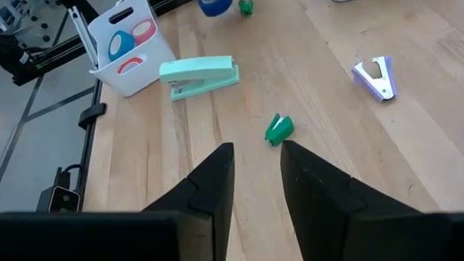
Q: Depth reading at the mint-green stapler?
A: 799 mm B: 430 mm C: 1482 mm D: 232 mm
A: B: 430 mm
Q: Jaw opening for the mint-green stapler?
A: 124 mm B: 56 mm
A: B: 56 mm
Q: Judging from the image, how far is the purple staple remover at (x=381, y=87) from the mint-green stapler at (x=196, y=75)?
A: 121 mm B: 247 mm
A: B: 247 mm
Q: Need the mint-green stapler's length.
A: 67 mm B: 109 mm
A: B: 109 mm
